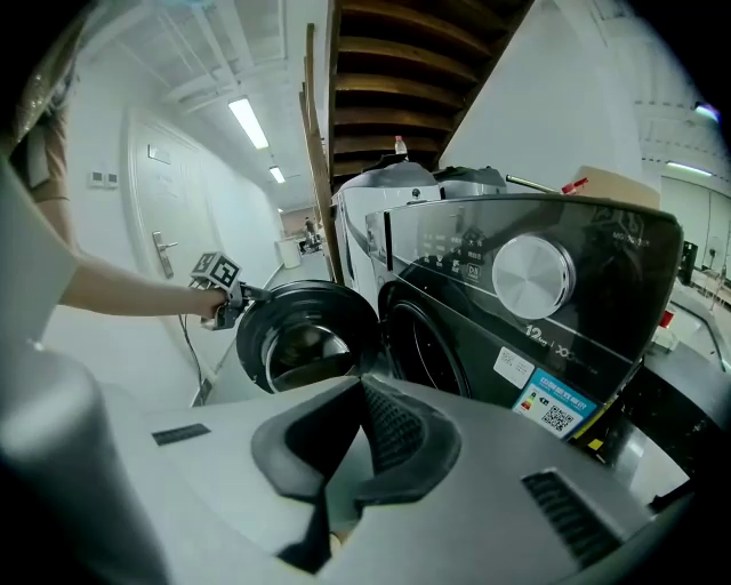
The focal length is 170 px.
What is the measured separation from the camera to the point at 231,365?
1162 mm

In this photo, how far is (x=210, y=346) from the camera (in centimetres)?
112.9

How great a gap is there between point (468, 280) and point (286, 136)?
3510mm

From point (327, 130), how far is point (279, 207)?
11.161ft

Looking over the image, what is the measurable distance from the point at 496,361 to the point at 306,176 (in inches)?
190.40

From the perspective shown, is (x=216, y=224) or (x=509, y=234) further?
(x=216, y=224)

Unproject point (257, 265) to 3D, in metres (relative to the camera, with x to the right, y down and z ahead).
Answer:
(-1.825, -0.408, 2.683)

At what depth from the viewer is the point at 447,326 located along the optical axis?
241 mm

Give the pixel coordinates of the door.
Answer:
(304,336)

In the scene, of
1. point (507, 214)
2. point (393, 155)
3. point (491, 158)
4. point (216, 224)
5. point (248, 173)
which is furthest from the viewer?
point (248, 173)

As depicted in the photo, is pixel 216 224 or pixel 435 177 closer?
pixel 435 177

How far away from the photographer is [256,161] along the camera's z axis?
2.641m

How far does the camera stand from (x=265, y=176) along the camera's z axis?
334.5 centimetres

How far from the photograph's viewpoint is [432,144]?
4.754ft

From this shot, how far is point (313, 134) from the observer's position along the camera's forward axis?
1.336m

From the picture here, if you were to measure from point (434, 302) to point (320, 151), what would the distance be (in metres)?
1.894

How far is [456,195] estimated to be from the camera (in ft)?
3.407

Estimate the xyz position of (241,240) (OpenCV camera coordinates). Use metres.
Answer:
(-1.858, -0.743, 2.256)
